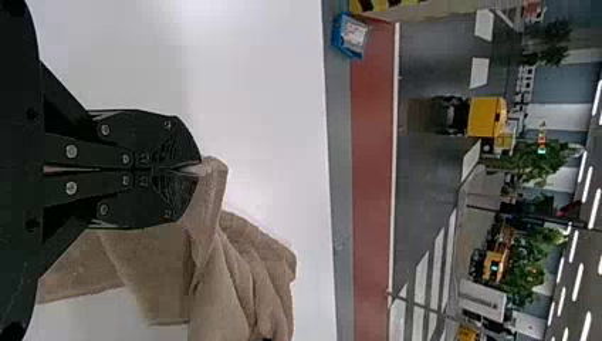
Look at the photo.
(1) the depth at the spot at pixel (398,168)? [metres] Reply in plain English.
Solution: From the lens, the spot at pixel (398,168) is about 3.27 metres away.
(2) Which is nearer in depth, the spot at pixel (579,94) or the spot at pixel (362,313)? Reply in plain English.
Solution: Of the spot at pixel (579,94) and the spot at pixel (362,313), the shallower in depth is the spot at pixel (362,313).
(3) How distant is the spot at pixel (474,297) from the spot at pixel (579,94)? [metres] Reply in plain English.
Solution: The distance of the spot at pixel (579,94) from the spot at pixel (474,297) is about 8.74 metres.
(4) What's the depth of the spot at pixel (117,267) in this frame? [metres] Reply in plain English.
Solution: Measured from the camera, the spot at pixel (117,267) is 0.32 metres away.
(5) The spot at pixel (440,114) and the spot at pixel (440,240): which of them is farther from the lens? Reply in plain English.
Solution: As for the spot at pixel (440,114) and the spot at pixel (440,240), the farther away is the spot at pixel (440,240).
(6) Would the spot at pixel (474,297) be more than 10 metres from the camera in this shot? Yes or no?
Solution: no
